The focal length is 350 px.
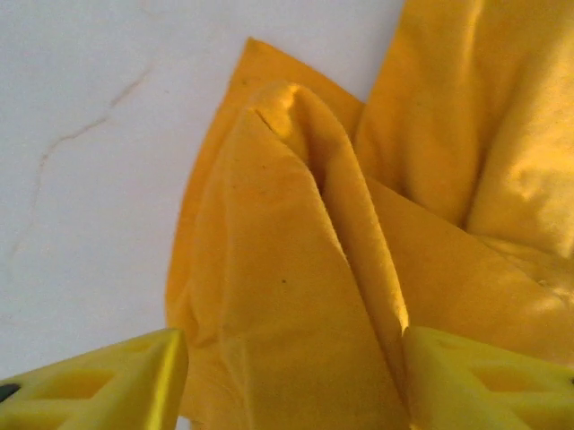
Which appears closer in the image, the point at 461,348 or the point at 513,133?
the point at 461,348

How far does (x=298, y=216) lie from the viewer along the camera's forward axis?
0.324 feet

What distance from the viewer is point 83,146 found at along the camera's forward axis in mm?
168

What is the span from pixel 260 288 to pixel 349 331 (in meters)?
0.026

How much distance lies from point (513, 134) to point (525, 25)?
4.0 cm

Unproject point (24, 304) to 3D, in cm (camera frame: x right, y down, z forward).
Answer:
(-13.3, 4.6, 17.7)

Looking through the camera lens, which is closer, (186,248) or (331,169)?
(331,169)

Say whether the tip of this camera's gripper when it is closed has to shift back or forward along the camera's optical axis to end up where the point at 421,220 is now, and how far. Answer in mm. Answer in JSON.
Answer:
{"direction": "forward", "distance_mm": 22}

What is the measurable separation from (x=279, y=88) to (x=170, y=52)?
0.068 metres

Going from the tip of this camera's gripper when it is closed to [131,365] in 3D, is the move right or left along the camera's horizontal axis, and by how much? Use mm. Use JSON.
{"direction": "left", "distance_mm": 33}

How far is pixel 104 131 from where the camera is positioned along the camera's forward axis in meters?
0.166

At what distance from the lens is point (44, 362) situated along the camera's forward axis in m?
0.177

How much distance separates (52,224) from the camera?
6.80 inches

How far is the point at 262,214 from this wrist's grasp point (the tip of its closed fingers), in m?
0.037

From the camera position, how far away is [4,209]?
0.177 metres

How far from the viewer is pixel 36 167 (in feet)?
0.567

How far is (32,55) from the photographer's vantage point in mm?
170

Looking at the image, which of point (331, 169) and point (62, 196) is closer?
point (331, 169)

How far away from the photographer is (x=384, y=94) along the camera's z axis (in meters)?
0.139

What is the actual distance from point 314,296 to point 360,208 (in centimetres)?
3.0

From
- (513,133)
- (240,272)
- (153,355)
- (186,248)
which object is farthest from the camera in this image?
(186,248)

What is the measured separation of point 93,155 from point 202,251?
85mm

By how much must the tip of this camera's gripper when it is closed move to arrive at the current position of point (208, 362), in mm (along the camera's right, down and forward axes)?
(-29, 17, 31)

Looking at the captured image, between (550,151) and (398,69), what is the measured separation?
0.205ft

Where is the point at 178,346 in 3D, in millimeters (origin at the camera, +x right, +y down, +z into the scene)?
(-27, 33, 87)

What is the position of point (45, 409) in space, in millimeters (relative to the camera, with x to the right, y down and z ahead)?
(-41, 33, 59)

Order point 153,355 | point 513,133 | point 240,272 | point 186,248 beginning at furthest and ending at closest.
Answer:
1. point 186,248
2. point 513,133
3. point 240,272
4. point 153,355
